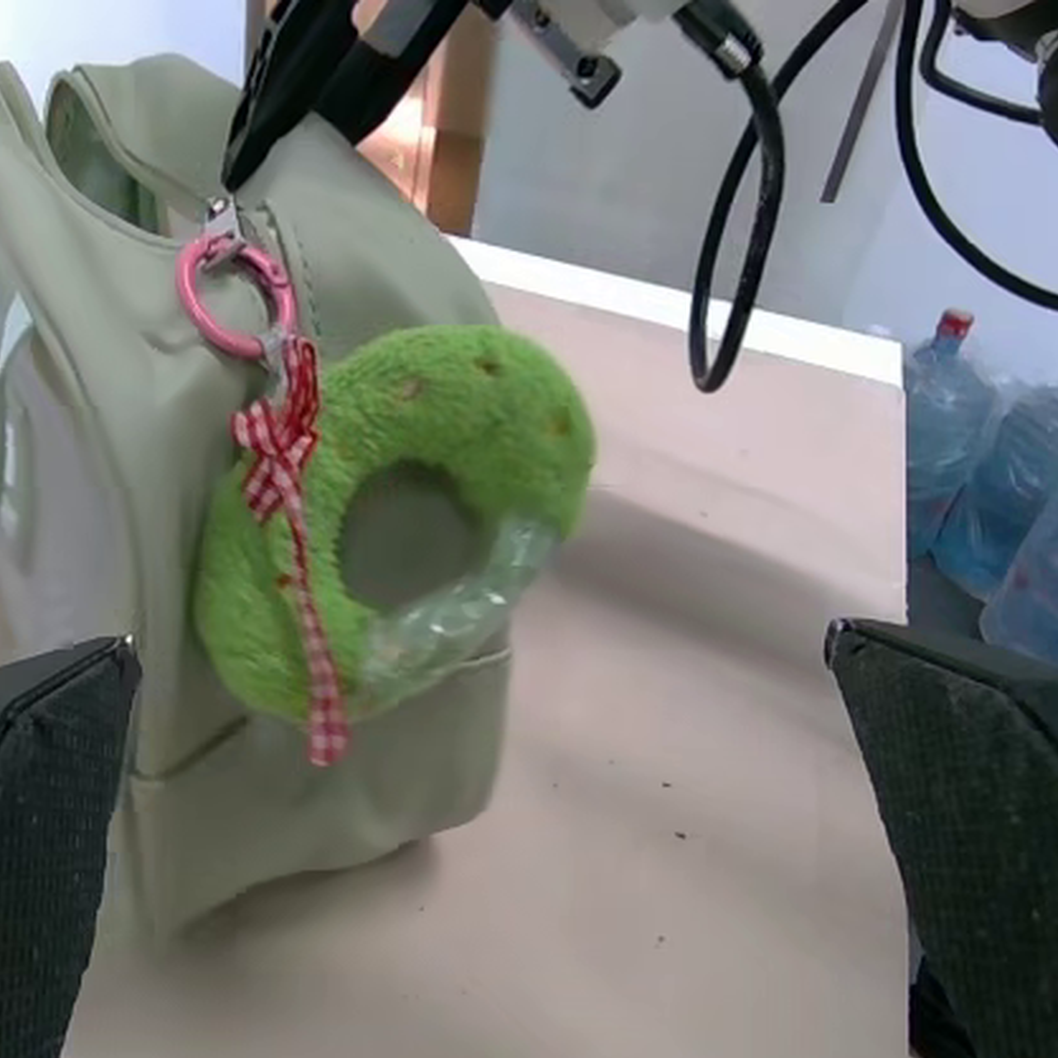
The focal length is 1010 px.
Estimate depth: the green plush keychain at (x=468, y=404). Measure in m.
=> 0.174 meters or so.
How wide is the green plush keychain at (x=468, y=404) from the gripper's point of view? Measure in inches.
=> Looks like 2.0 inches.
